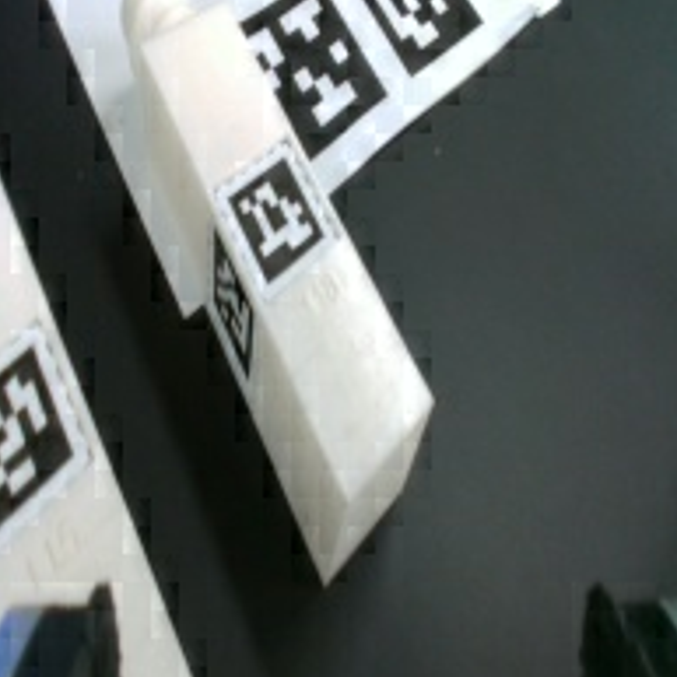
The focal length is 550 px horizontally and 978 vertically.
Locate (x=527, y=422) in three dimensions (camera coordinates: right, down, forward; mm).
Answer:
(62, 16, 183)

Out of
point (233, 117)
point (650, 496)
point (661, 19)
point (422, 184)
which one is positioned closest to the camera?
point (233, 117)

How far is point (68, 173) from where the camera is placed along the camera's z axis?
0.182 metres

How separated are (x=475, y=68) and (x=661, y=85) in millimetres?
95

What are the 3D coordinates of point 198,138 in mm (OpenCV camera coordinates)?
(-40, -32, 157)

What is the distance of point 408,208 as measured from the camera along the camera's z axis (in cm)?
20.6

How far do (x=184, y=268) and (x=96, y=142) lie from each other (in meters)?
0.043

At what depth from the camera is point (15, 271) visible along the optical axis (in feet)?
0.435

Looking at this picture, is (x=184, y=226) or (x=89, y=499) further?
(x=184, y=226)

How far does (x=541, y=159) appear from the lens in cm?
23.0

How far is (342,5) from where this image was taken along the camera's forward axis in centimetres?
23.8

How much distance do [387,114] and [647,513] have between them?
12.1 centimetres

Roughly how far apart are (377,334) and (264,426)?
0.037 metres

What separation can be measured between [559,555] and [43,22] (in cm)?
20.5

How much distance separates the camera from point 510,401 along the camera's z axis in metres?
0.185

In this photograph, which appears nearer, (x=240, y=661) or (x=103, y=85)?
(x=240, y=661)

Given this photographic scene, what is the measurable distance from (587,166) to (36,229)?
0.682ft

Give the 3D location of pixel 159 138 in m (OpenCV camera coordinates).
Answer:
(-0.055, -0.034, 0.169)

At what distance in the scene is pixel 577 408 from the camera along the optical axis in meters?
0.189

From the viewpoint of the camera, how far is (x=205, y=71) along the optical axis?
16.7 cm

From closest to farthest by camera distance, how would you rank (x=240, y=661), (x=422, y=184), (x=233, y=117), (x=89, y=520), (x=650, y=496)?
(x=89, y=520) → (x=240, y=661) → (x=233, y=117) → (x=650, y=496) → (x=422, y=184)

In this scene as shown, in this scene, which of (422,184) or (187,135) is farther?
(422,184)

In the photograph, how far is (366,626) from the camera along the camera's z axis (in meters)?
0.150
